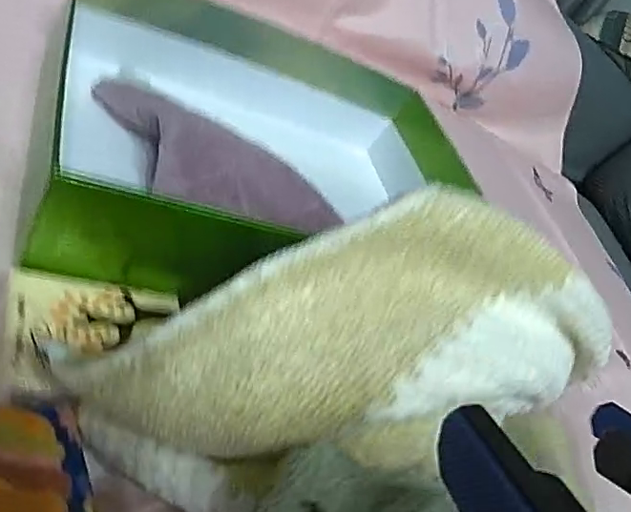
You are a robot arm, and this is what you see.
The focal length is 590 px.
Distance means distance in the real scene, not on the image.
How far is the point at (598, 400) to the point at (312, 159)? Answer in a sentence.
Answer:
The point at (598, 400) and the point at (312, 159) are 0.311m apart.
Between the point at (602, 146) and the point at (390, 471), how far is it? Answer in a sentence.
Answer:
The actual distance between the point at (390, 471) and the point at (602, 146) is close to 1.043m.
depth of the point at (421, 210)
Answer in a sentence.
Answer:
The distance from the camera to the point at (421, 210) is 0.165m.
Is the point at (312, 159) less than 0.2m out from the lens? (yes/no)
Answer:
no
how far past the point at (390, 471) is the point at (249, 0), depth-wise
Answer in a sentence.
Answer:
Measured from the camera, the point at (249, 0) sits behind the point at (390, 471) by 0.408m.
Check whether the distance from the camera to the point at (602, 146) is below 0.7m. (yes/no)
Answer:
no
1m: is the point at (598, 400) farther than that from the camera? (yes/no)
Answer:
no
If you measured straight from the point at (249, 0) to the point at (327, 18) with a ruler, what would you get? Answer in a sentence.
Answer:
A straight line from the point at (249, 0) to the point at (327, 18) would be 0.097m long.
